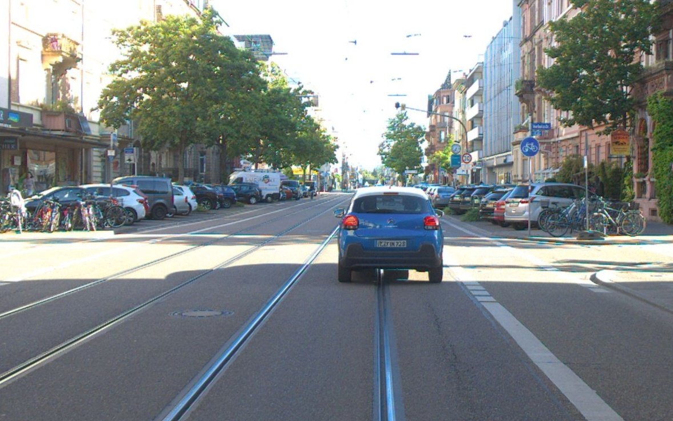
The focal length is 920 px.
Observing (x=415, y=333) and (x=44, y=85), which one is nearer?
(x=415, y=333)

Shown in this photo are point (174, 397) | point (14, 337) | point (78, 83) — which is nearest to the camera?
point (174, 397)

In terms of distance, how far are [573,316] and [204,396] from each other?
215 inches

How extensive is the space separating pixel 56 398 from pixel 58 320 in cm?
417

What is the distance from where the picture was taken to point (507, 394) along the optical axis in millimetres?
6770

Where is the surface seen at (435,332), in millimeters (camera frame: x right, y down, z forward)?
(1036, 1216, 9662)

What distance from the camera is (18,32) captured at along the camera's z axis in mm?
44985

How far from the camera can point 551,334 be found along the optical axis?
952cm

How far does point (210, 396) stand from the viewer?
6973 mm

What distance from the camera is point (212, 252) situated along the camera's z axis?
68.5 feet

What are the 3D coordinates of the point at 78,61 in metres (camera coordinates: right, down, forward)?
(-13.83, -7.66, 50.65)

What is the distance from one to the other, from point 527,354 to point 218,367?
2794 mm

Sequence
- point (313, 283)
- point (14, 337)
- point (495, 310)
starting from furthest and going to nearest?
point (313, 283) > point (495, 310) > point (14, 337)

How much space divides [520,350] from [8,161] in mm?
39456

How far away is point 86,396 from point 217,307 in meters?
4.90

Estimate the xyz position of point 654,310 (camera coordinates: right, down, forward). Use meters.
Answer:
(4.06, 1.21, 11.57)

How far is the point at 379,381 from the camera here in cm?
747

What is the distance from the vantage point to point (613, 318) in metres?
10.8

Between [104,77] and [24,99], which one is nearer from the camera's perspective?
[24,99]

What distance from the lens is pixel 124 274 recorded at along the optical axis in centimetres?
1626

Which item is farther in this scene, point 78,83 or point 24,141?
point 78,83

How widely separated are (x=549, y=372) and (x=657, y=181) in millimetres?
27828

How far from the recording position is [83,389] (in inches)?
281
